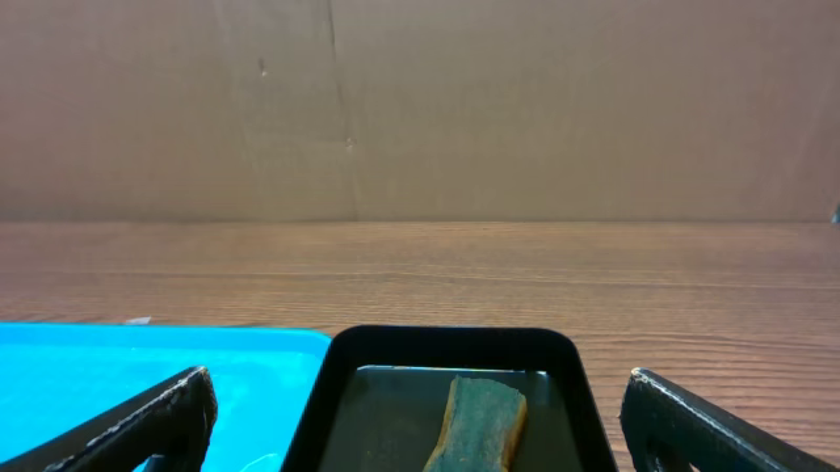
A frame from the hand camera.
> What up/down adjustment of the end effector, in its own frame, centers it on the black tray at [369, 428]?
7.2 in down
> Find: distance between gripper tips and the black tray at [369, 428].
9.4 in
